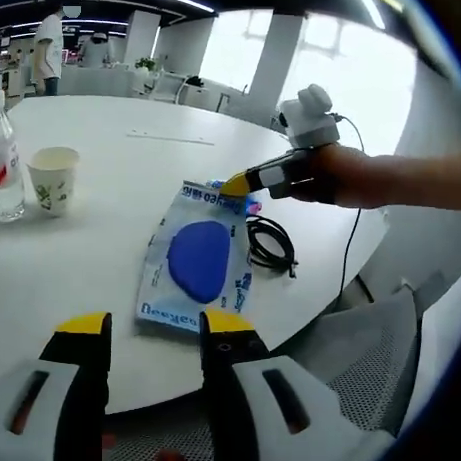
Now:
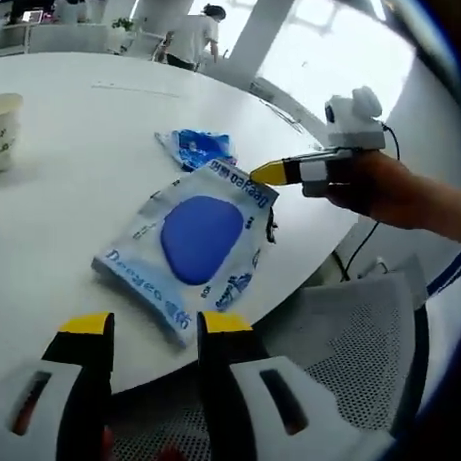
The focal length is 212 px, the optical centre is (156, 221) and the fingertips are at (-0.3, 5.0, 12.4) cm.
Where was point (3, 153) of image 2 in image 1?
[61, 202]
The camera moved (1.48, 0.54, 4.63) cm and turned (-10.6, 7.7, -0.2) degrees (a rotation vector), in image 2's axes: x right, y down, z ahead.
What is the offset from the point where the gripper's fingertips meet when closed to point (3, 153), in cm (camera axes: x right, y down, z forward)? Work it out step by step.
Same point in image 1: (61, 202)
Lens distortion: too large to triangulate
Depth ≈ 18.7 cm
Right of the camera ≈ -17.5 cm
Down from the camera ≈ -7.8 cm
Offset = (right, down, depth) - fingertips = (-17.5, -7.8, 18.7) - (-0.3, 5.0, 12.4) = (-17.2, -12.8, 6.3) cm
Between the fingers? no
